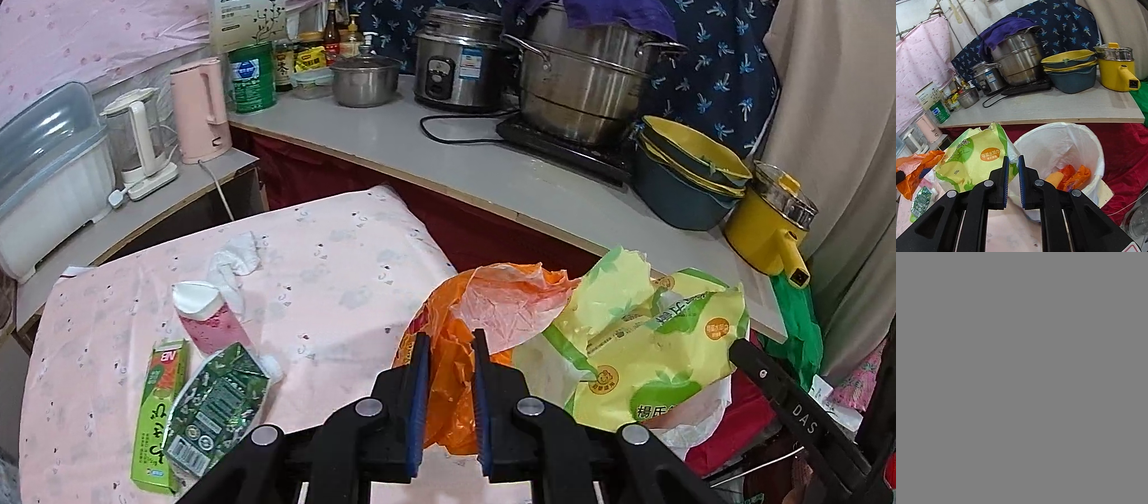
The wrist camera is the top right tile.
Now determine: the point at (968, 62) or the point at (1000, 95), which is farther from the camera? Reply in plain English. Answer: Checking the point at (968, 62) against the point at (1000, 95), the farther from the camera turns out to be the point at (968, 62).
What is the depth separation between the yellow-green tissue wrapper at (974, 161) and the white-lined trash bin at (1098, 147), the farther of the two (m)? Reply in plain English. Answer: Along the optical axis, the white-lined trash bin at (1098, 147) is offset behind the yellow-green tissue wrapper at (974, 161) by 0.093m.
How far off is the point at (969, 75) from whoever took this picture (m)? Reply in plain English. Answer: The camera sees the point at (969, 75) at a depth of 1.165m.
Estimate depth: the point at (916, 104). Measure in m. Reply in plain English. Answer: From the look of it, the point at (916, 104) is 0.796m from the camera.
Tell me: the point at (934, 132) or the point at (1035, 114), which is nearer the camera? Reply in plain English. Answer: In the depth comparison of the point at (934, 132) and the point at (1035, 114), the closer one is the point at (1035, 114).
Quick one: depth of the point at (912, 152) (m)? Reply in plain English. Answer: The distance between the lens and the point at (912, 152) is 0.655m.
